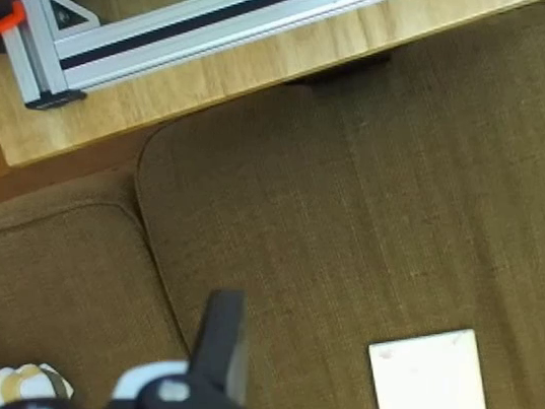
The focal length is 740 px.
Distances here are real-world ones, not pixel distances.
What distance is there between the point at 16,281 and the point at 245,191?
306mm

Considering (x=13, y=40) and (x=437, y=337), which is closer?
(x=13, y=40)

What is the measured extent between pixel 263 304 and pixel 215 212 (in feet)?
0.405

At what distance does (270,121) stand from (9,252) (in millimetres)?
358

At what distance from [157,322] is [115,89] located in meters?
0.372

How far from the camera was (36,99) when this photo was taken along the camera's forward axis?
601 mm

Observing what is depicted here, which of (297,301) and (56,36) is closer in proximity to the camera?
(56,36)

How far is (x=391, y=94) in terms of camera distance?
847mm

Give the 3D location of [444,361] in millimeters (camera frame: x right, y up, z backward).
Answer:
(203, -186, -863)

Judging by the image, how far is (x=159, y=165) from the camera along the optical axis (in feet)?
2.918

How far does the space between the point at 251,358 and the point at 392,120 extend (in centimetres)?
32.8

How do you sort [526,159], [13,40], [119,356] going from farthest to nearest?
[119,356]
[526,159]
[13,40]

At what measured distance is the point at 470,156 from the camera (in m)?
0.845

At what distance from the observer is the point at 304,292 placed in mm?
875

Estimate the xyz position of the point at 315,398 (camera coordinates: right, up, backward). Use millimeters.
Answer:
(52, -234, -884)

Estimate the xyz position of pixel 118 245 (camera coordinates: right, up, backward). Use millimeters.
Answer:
(-186, -50, -907)

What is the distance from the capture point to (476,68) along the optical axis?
83.8cm

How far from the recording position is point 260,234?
87.6cm

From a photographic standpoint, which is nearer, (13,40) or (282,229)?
(13,40)

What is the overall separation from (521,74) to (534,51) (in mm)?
29

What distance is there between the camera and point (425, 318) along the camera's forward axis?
0.862 m

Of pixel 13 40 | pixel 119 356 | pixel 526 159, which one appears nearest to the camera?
pixel 13 40

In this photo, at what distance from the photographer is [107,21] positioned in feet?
2.000
